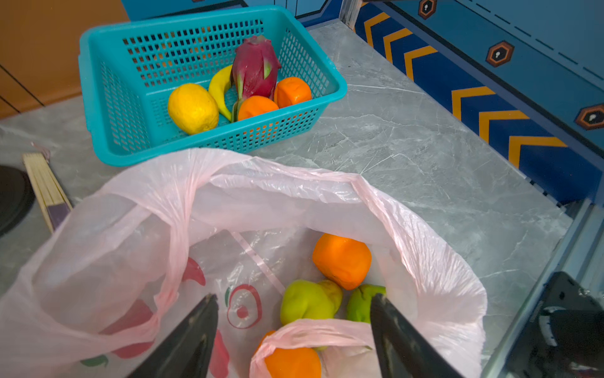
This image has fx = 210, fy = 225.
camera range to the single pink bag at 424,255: 0.180m.
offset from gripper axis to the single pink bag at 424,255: Right: 0.112m, down: 0.043m.
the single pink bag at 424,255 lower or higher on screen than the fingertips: Higher.
